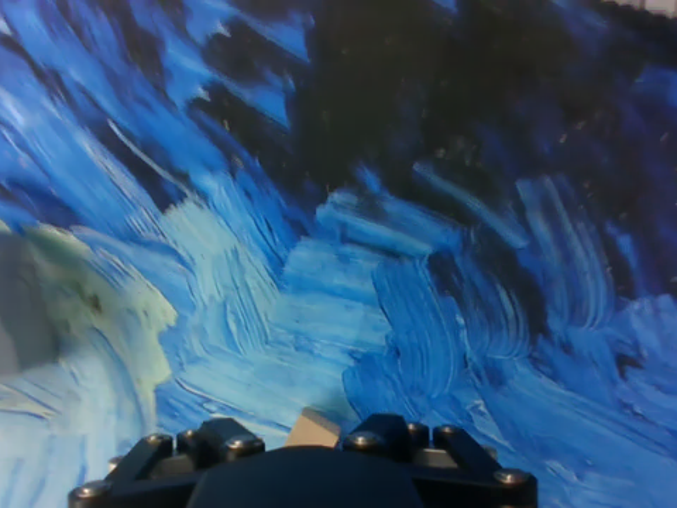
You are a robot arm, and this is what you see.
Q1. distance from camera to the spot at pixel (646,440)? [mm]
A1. I'd say 288 millimetres.

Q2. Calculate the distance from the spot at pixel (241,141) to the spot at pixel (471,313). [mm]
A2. Estimated: 135 millimetres.

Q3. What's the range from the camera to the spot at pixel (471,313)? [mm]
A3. About 294 millimetres from the camera.

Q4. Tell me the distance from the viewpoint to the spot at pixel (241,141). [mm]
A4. Roughly 303 millimetres.

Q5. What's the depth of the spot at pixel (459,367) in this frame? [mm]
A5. 292 millimetres.

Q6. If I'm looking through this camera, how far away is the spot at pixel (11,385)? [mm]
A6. Depth: 297 millimetres.

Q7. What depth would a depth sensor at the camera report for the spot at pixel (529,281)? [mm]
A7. Estimated at 294 millimetres.

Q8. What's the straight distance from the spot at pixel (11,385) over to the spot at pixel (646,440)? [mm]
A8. I get 290 millimetres.

